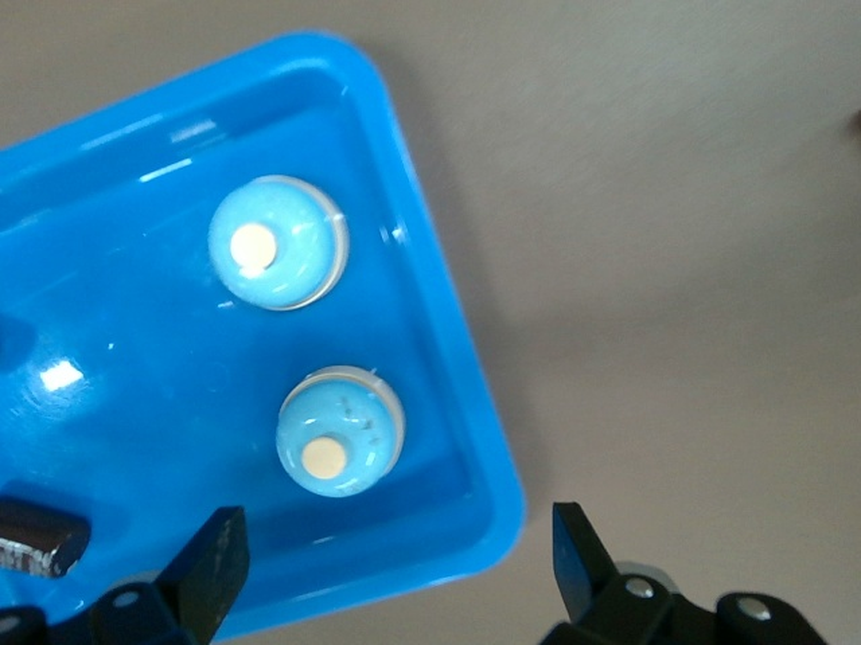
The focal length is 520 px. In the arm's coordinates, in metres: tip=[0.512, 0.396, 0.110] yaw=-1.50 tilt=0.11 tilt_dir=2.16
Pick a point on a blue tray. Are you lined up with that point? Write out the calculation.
Blue tray: pixel (148, 382)
Going straight down, the gripper lands at: (430, 404)
Error right in the image ≈ -0.152 m
Error up in the image ≈ 0.010 m
Image right, in the arm's axes = (cos(yaw), sin(yaw)) = (cos(-1.50), sin(-1.50)) = (0.071, -0.997)
Image up, in the arm's axes = (-sin(yaw), cos(yaw)) = (0.997, 0.071)
Move = error right · image right + error up · image up = -0.152 · (0.071, -0.997) + 0.010 · (0.997, 0.071) = (-0.001, 0.152) m
Target = tip + move = (0.512, 0.396) + (-0.001, 0.152) = (0.511, 0.548) m
Distance to move = √((-0.001)² + 0.152²) = 0.152 m
Lined up (within 0.02 m)? 0.152 ≥ 0.02, so no
